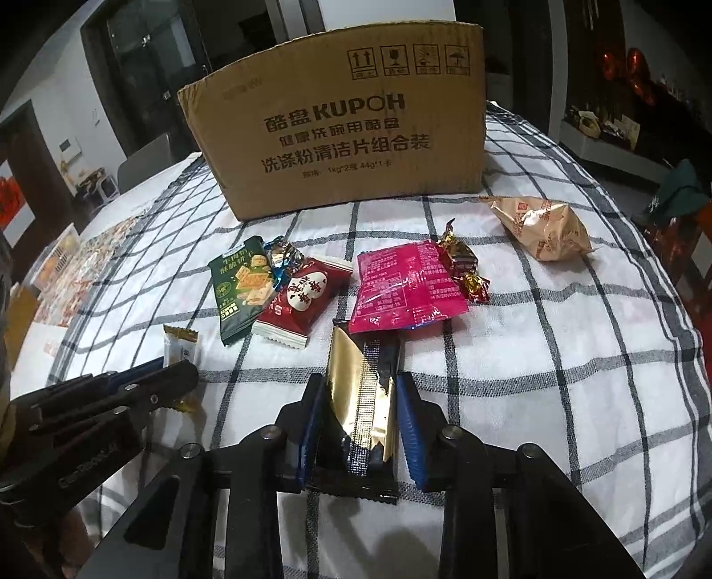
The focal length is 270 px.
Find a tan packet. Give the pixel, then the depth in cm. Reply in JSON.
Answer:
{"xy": [543, 227], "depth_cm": 13.6}

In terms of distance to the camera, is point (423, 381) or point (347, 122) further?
point (347, 122)

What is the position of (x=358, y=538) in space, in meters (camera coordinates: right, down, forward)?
(-0.001, 0.100, 0.087)

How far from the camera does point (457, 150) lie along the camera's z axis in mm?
181

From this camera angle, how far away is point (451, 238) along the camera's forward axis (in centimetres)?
16.4

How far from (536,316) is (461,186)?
0.132 metres

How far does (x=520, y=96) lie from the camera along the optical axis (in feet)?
6.478

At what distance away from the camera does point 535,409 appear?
0.347 feet

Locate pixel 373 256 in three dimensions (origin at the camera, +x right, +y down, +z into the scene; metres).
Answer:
(0.008, -0.029, 0.160)

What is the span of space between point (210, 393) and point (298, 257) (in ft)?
0.354

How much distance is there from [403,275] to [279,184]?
0.495 feet

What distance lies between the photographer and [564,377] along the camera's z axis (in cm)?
11.0

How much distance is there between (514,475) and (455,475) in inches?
0.79

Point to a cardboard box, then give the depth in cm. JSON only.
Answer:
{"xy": [347, 134], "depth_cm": 17.6}

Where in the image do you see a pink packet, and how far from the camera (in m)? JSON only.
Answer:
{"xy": [401, 285], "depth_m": 0.131}

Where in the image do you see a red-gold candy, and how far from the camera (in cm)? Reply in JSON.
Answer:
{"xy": [463, 267], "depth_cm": 14.7}

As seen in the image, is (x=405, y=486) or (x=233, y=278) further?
(x=233, y=278)

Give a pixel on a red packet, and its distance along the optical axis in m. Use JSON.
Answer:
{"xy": [298, 299], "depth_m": 0.149}

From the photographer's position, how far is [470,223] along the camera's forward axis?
0.191 m

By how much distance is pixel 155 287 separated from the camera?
0.222 m

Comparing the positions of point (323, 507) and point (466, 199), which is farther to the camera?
point (466, 199)

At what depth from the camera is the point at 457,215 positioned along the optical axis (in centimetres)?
19.9
